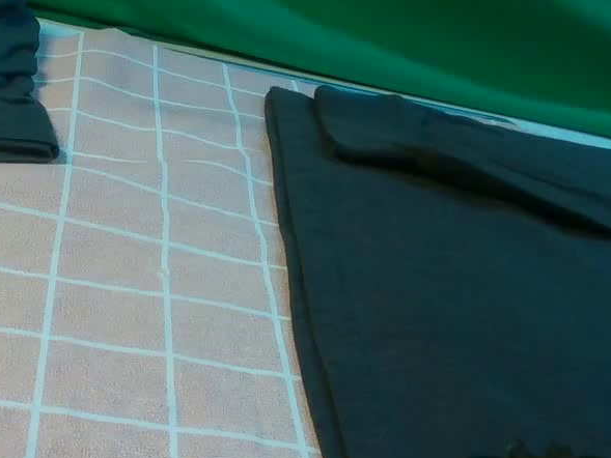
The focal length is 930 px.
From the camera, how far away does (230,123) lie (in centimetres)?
56.4

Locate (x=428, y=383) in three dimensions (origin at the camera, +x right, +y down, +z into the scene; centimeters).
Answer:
(5.0, 6.3, 38.7)

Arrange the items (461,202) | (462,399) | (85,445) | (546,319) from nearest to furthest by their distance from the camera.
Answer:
(85,445) < (462,399) < (546,319) < (461,202)

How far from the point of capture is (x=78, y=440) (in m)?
0.303

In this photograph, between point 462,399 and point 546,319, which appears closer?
point 462,399

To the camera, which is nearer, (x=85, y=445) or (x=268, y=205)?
(x=85, y=445)

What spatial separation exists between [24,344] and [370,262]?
0.185 m

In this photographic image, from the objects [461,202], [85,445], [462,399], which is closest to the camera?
[85,445]

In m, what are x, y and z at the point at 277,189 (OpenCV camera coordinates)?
(-0.015, -0.021, 0.505)

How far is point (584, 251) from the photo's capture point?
0.541 meters

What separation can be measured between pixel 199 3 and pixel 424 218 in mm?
229

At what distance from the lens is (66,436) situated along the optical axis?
30.3cm

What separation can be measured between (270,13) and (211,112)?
116 millimetres

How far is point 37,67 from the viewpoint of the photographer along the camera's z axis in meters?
0.554

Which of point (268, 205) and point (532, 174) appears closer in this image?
point (268, 205)

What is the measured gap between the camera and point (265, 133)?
0.566 m

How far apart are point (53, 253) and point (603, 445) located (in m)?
0.237

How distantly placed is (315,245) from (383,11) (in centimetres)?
26.5

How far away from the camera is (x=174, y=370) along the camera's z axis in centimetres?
35.0

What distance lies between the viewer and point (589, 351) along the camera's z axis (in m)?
0.449

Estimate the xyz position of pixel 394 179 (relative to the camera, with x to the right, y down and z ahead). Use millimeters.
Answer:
(49, -27, 543)

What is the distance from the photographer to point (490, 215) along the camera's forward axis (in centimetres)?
54.4

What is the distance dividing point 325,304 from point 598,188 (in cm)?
26.6
